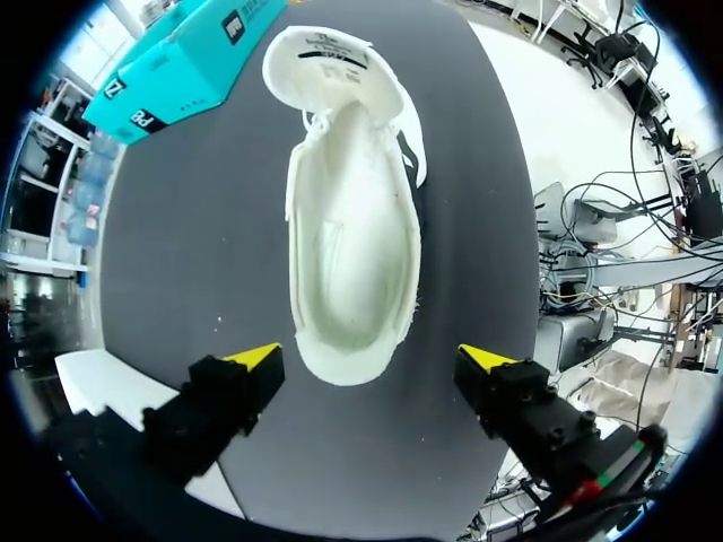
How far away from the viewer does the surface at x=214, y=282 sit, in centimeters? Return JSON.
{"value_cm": 22}

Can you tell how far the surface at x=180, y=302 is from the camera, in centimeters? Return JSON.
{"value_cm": 22}

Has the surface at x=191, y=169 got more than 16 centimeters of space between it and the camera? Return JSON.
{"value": true}

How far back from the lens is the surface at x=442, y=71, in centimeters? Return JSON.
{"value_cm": 24}

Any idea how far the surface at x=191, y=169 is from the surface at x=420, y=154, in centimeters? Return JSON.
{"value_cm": 29}

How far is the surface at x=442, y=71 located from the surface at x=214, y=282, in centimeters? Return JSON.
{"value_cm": 40}

